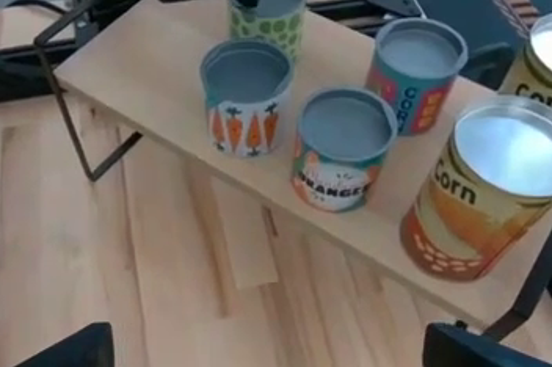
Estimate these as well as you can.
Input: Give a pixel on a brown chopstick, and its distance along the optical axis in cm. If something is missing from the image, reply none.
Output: none
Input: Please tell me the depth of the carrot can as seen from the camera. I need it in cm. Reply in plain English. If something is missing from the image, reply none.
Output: It's roughly 35.1 cm from the lens.
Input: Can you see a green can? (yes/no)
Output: Yes
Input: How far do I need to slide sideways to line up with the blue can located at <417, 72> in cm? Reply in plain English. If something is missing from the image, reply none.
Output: For the blue can located at <417, 72>: 12.1 cm to the right.
